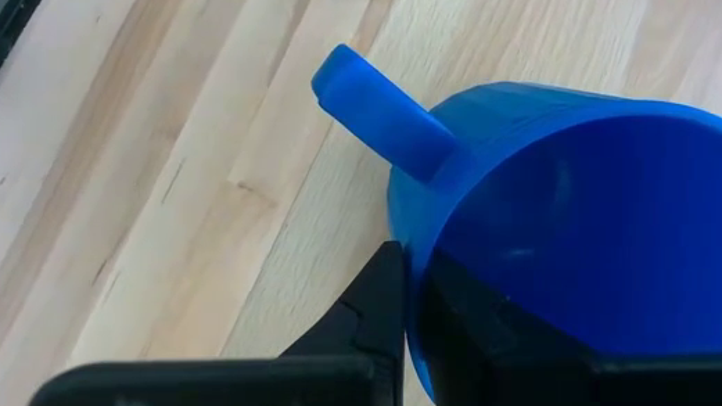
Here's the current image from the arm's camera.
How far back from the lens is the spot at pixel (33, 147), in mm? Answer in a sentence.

The spot at pixel (33, 147) sits 334 mm from the camera.

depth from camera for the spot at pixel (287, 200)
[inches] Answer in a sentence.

From the lens, the spot at pixel (287, 200) is about 13.4 in away.

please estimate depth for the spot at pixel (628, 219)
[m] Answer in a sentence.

Looking through the camera, the spot at pixel (628, 219) is about 0.145 m away.

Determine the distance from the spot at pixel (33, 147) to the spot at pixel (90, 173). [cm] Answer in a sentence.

A straight line from the spot at pixel (33, 147) to the spot at pixel (90, 173) would be 4.6 cm long.

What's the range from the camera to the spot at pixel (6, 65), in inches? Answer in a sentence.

From the viewpoint of this photo, the spot at pixel (6, 65) is 13.4 in away.

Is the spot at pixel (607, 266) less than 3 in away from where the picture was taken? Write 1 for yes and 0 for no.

0

